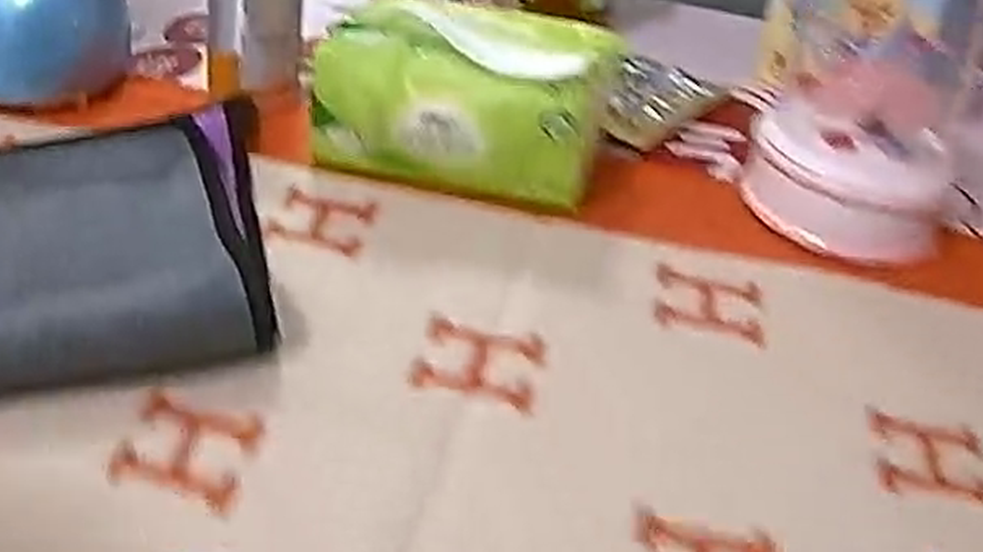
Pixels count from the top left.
Q1. From end to end, how long is the green tissue pack? No need to be exact.
A1. 14 cm.

Q2. Measure how far the green tissue pack @ [439, 96] and the blue snow globe @ [43, 23] are from each other. No need to be exact.
A2. 23 cm.

